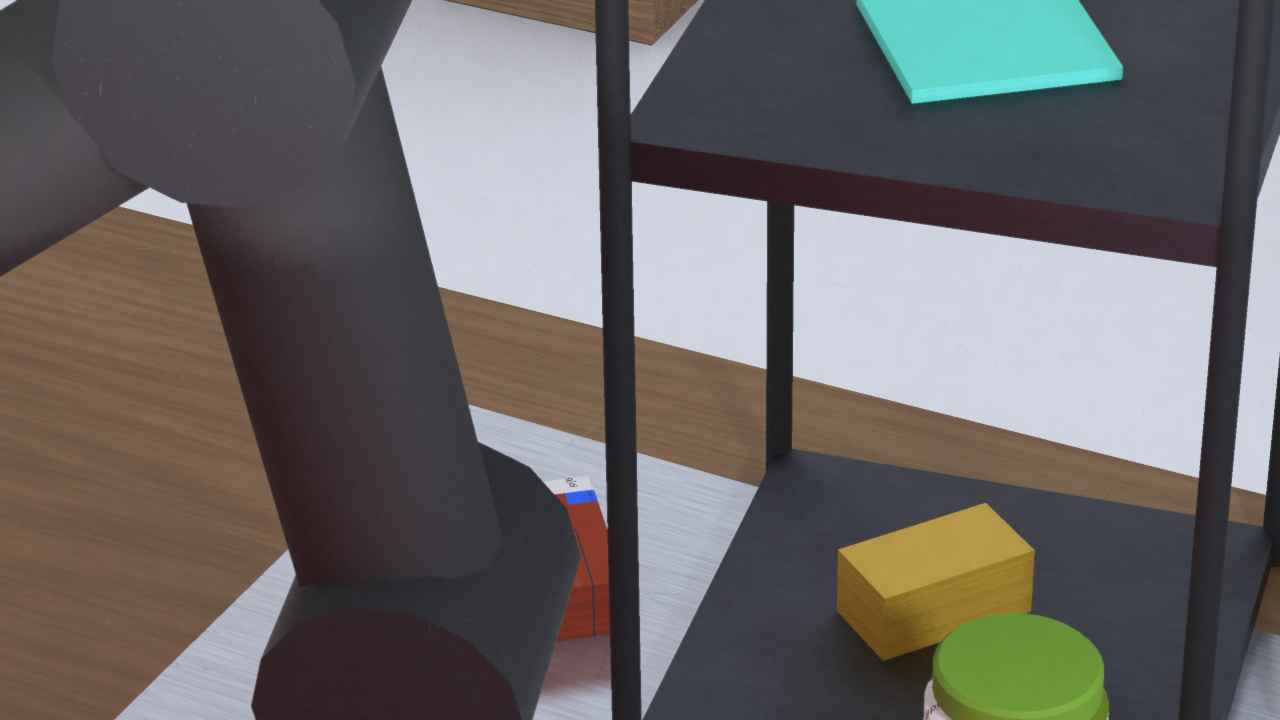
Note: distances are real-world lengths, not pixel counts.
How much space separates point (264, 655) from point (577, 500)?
0.376m

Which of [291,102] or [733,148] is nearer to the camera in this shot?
[291,102]

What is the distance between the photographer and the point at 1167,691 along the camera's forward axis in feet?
5.205

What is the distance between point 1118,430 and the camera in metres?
2.953

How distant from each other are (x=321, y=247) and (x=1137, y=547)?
21.84 inches

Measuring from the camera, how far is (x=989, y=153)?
1.381m

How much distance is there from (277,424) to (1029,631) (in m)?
0.316

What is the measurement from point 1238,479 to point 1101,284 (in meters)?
0.308

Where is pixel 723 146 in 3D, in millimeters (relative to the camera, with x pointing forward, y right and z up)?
(1388, 32, 82)

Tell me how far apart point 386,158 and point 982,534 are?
1.516 ft

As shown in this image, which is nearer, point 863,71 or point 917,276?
point 863,71

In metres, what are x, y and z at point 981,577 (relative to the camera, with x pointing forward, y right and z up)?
(1.610, 0.152, -0.097)

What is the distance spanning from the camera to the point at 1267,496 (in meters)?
1.675

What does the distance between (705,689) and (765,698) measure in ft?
0.089

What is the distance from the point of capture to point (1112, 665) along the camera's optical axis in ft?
5.258

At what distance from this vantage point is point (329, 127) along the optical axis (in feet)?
3.958

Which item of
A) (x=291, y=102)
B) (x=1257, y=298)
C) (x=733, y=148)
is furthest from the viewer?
(x=1257, y=298)

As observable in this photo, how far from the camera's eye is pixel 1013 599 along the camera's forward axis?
5.338 feet

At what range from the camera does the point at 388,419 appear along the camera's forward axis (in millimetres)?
1297

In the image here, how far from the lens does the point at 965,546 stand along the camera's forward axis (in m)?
1.621

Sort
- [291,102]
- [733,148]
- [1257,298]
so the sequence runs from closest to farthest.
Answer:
[291,102]
[733,148]
[1257,298]

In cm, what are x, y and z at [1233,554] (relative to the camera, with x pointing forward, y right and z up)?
(167.1, 27.4, -9.0)

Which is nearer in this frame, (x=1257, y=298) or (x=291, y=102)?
(x=291, y=102)
